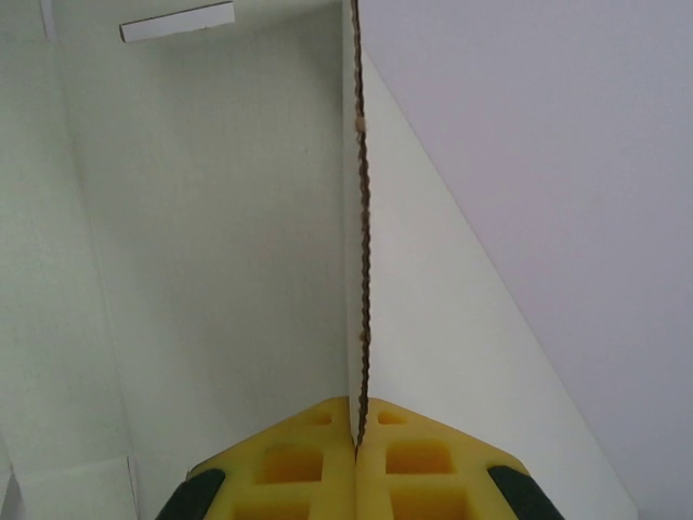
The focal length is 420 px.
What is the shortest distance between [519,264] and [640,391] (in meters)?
0.188

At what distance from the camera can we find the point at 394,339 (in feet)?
1.156

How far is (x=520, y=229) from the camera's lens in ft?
1.554

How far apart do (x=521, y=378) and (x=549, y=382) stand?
2.78 inches

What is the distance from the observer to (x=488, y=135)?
456 millimetres

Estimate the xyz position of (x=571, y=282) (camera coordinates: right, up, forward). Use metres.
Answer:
(0.246, -0.025, 0.466)

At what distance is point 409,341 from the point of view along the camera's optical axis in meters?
0.365

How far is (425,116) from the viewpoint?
0.484 m

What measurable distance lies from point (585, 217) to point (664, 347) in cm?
16.2

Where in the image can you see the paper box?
(217, 249)

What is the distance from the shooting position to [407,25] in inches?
17.84

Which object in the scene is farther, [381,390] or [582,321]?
[582,321]

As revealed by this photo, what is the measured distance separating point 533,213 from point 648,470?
0.325 metres

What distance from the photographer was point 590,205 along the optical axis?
432 mm

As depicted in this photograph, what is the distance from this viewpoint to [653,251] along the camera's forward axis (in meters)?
0.421

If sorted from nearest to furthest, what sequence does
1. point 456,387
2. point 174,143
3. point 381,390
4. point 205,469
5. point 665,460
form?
point 205,469 → point 174,143 → point 381,390 → point 456,387 → point 665,460

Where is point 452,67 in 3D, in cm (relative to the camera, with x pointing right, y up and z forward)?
(11.0, 20.4, 44.8)
